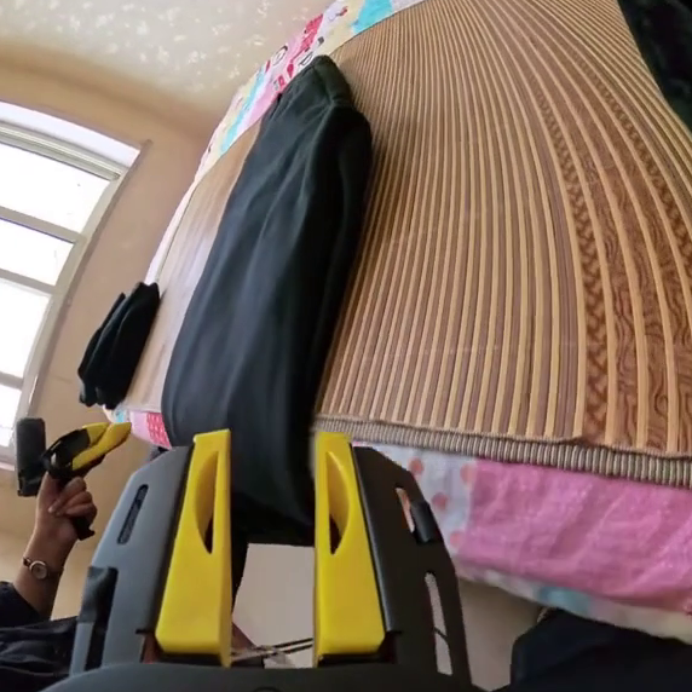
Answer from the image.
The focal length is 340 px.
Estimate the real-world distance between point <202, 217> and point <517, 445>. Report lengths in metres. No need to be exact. It comes to 0.90 metres.
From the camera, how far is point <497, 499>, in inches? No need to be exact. About 5 inches from the camera.
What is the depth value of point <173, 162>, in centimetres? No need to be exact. Somewhere near 171 centimetres.
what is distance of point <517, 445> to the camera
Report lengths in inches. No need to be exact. Maybe 6 inches.
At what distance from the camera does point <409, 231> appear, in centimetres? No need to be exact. It's roughly 26 centimetres from the lens.
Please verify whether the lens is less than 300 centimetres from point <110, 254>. yes
